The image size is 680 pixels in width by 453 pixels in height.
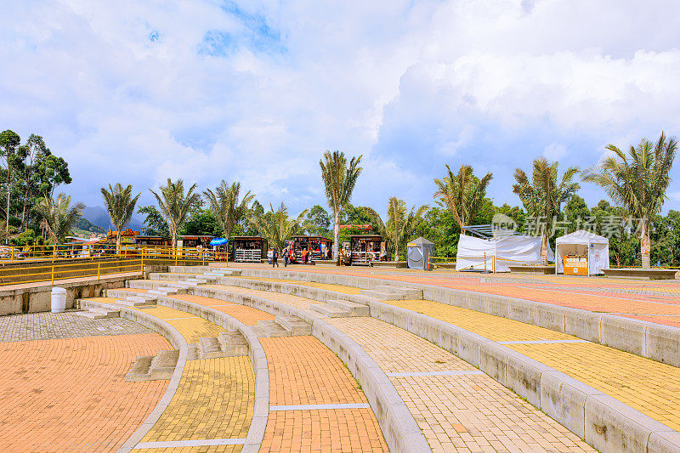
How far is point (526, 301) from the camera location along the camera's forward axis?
7672mm

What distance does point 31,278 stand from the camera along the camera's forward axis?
17.6 metres

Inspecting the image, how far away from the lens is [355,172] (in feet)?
109

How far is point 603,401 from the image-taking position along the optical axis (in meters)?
3.33

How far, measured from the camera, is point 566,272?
21.1 m

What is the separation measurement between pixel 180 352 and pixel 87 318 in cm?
861

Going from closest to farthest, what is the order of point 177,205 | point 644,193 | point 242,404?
point 242,404 → point 644,193 → point 177,205

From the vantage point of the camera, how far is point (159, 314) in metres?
13.5

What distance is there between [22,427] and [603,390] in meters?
7.18

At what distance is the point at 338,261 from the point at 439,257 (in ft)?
26.4

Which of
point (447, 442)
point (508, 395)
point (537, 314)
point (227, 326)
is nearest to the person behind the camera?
point (447, 442)

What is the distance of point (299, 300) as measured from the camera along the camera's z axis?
41.4 feet

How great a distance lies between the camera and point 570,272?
2097 cm

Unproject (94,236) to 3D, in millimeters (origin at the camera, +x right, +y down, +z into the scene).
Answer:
(-36000, 1497, 55500)

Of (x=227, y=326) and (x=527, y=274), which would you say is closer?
(x=227, y=326)

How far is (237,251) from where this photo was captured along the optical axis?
35250 millimetres

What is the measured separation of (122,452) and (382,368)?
10.4 ft

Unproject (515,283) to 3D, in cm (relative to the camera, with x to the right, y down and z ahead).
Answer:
(648, 210, 1396)

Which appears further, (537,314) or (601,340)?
(537,314)

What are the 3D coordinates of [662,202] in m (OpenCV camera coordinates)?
(18.59, -1.37, 21.78)

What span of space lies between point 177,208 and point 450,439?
125ft

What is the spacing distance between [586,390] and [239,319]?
8710 mm

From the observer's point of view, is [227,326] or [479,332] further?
[227,326]
